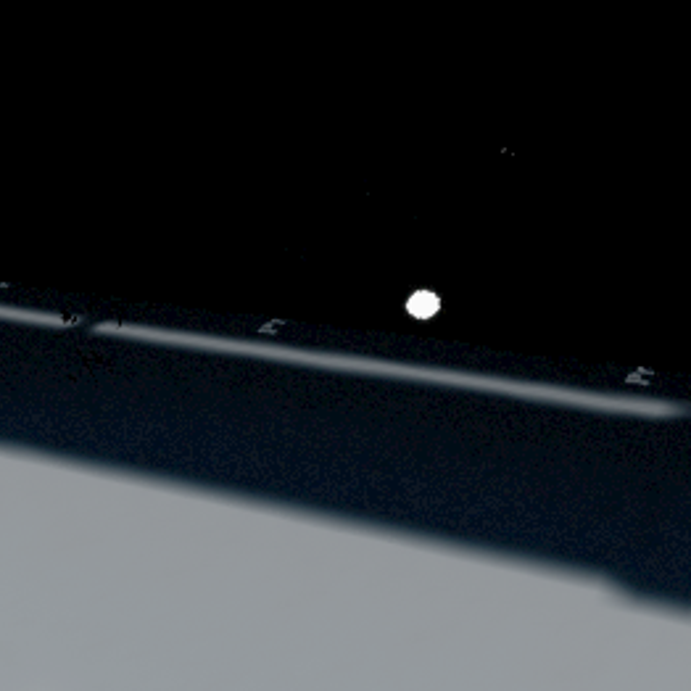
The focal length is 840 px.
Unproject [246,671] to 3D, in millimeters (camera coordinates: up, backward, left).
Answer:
(-1311, -3800, 338)

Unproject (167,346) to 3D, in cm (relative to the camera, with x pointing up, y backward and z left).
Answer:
(1, -612, 110)

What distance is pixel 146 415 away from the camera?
5497mm

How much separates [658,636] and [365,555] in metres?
1.39

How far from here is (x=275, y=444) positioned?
4.97m

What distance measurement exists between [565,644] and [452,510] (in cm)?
95

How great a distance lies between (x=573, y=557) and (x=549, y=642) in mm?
438

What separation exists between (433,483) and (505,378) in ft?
2.95

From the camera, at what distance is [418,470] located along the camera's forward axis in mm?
4509

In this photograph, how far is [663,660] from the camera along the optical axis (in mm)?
3277

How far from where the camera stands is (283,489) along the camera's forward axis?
183 inches

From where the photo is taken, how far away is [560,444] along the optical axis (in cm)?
441

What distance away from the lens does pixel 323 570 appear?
4.12 metres

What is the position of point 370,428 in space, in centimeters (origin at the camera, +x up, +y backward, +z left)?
(-46, -489, -19)

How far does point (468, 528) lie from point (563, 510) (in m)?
0.46

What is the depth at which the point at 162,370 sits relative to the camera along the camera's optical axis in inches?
231

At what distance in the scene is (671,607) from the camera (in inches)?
136
